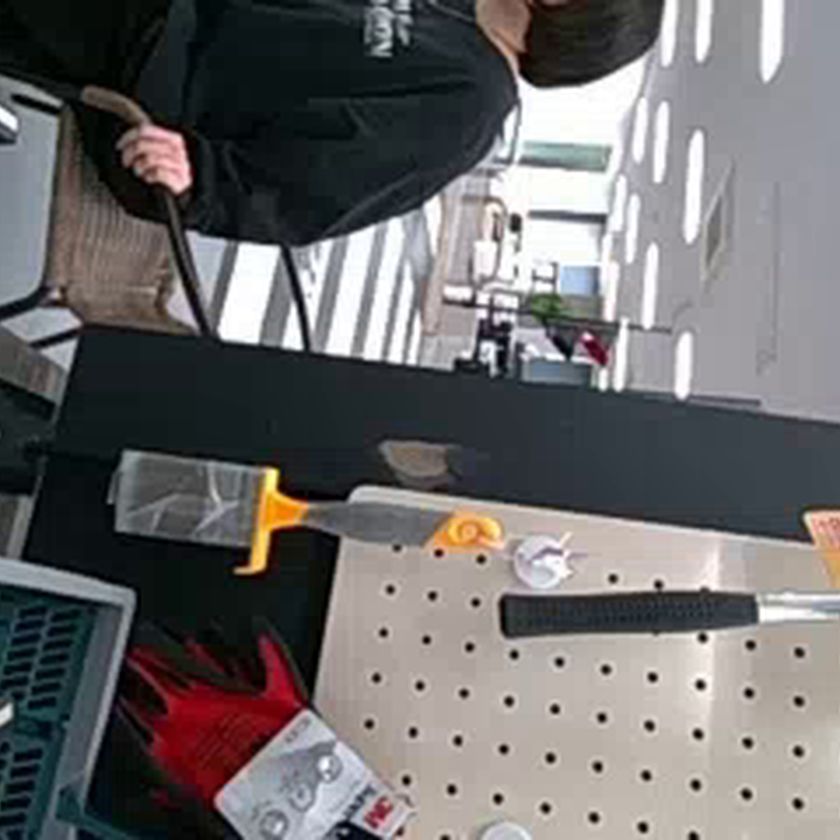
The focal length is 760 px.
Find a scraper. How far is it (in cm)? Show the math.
Position in the image: (190, 498)
Edges: (113, 502), (484, 549)
Apparent span = √((484 - 113)² + (549 - 502)²) = 374 px
True span ≈ 23.6 cm
Depth = focal length · true span / apparent span = 760 · 23.6 / 374 = 48.0 cm
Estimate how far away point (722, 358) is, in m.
3.710
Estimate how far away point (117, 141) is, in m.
1.113
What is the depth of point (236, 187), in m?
1.044
